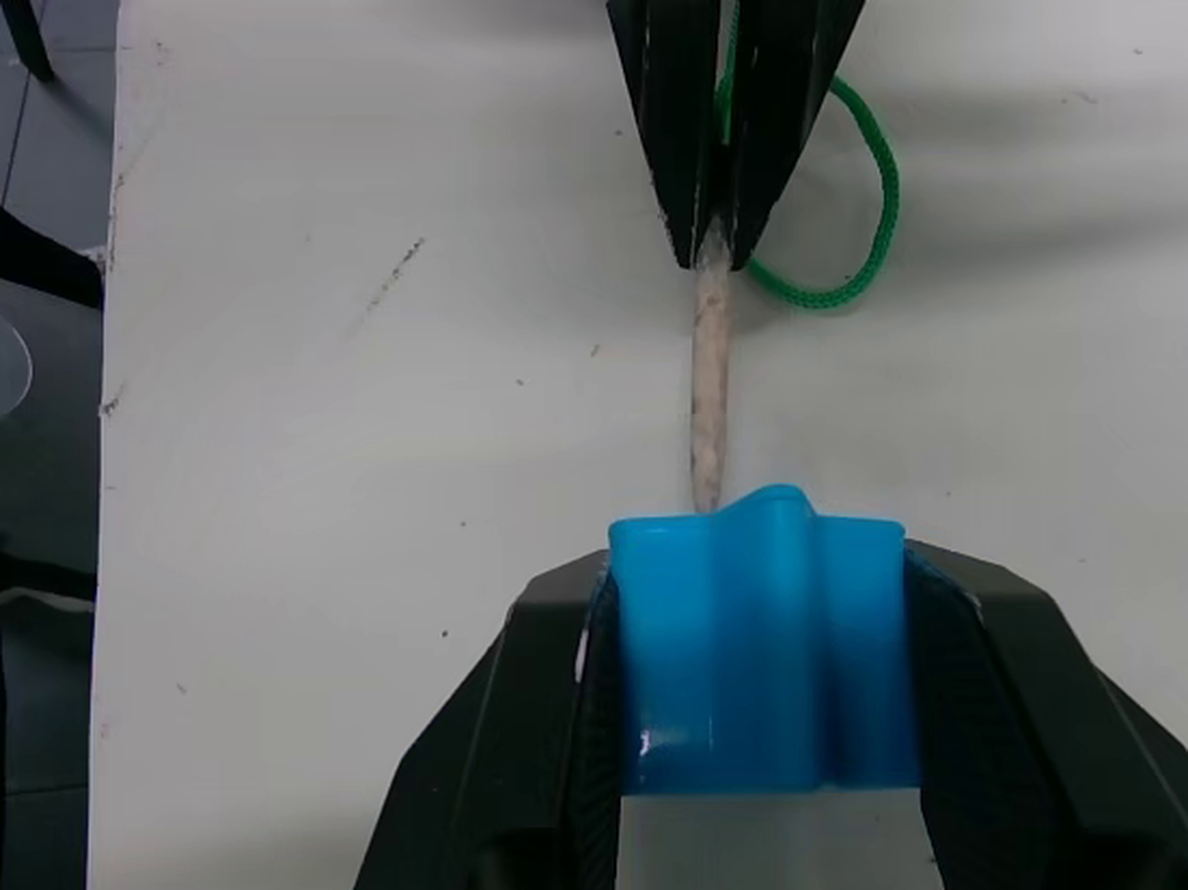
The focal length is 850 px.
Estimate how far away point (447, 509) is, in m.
0.116
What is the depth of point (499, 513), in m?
0.116
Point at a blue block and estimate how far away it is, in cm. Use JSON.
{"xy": [762, 643], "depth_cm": 8.3}
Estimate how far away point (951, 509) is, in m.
0.117
